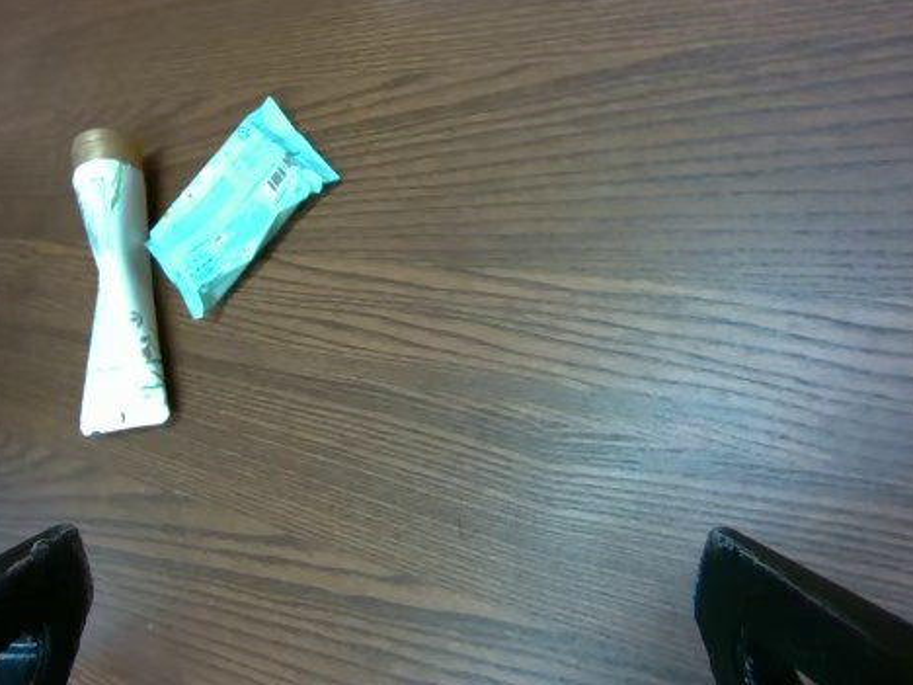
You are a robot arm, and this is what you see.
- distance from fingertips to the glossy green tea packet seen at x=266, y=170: 34.3 cm.
